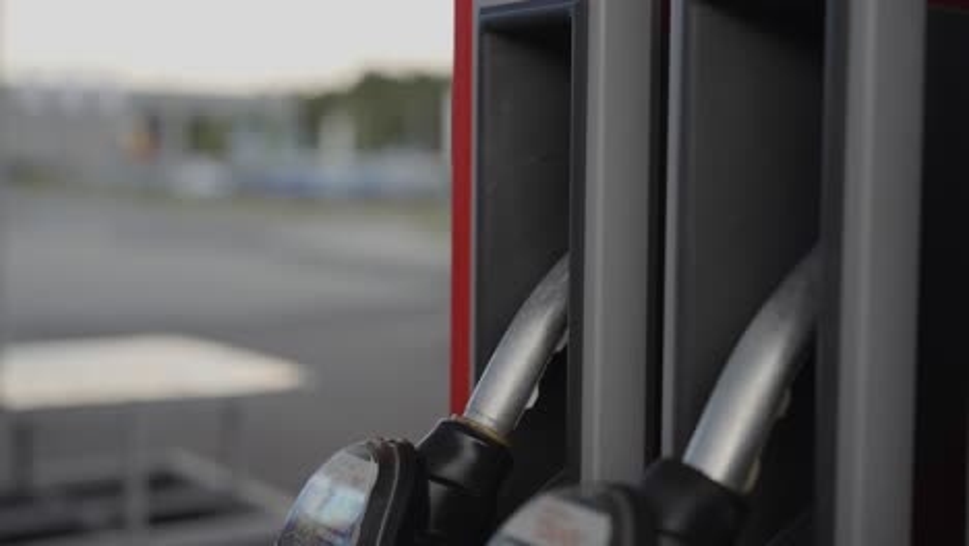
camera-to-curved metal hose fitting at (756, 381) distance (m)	1.35
